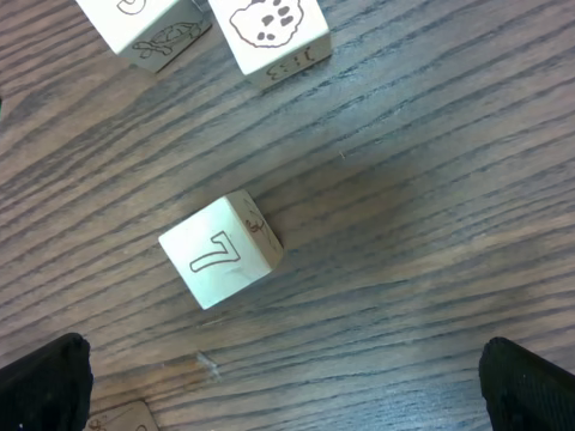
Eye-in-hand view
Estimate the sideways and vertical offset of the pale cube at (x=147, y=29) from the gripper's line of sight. left: 48 millimeters; up: 74 millimeters
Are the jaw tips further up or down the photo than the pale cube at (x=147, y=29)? down
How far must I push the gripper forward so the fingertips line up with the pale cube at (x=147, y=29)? 66 millimeters
